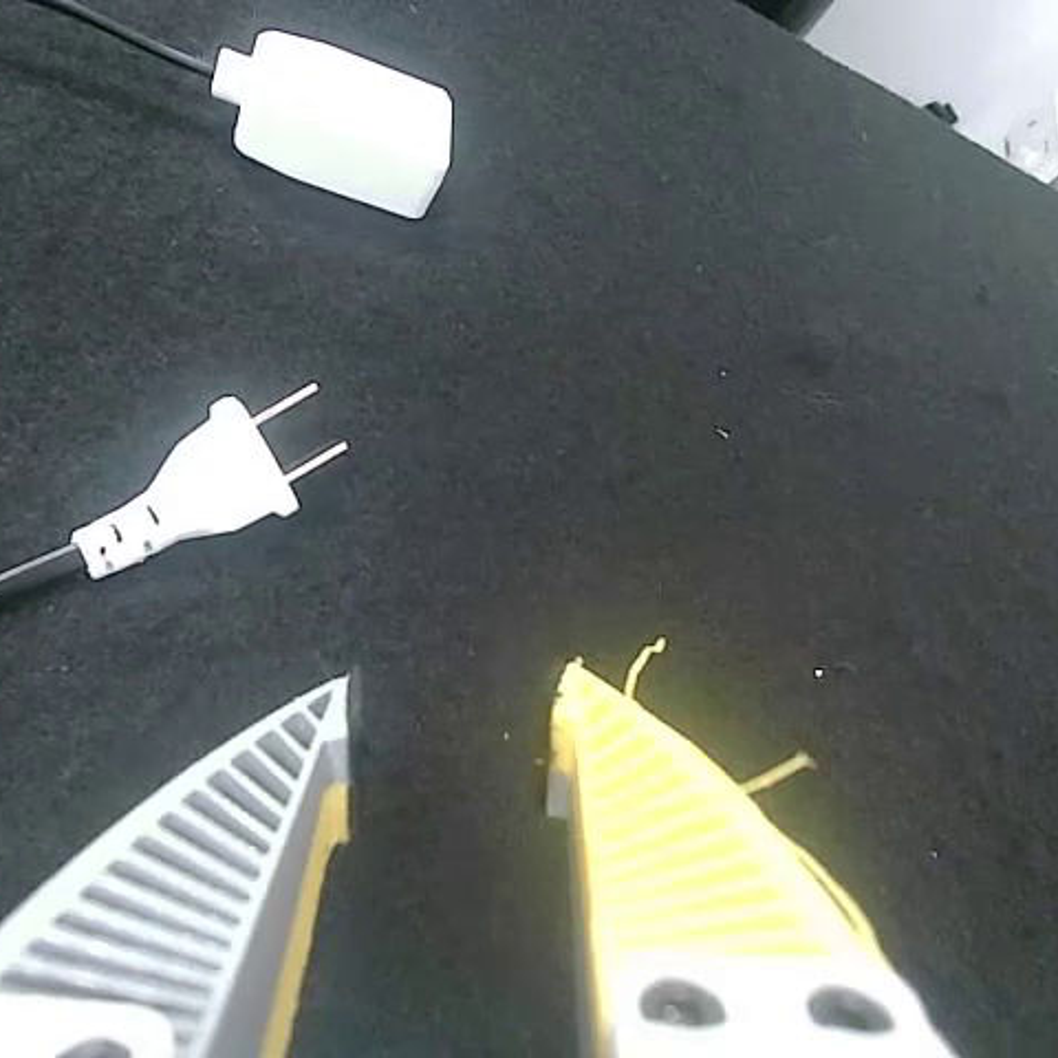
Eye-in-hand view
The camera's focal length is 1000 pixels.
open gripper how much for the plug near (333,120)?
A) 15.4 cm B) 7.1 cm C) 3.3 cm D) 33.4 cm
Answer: C
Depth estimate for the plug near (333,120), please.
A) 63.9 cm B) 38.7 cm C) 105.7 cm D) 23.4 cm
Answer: D
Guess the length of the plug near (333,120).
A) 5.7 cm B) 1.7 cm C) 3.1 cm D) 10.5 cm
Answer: A
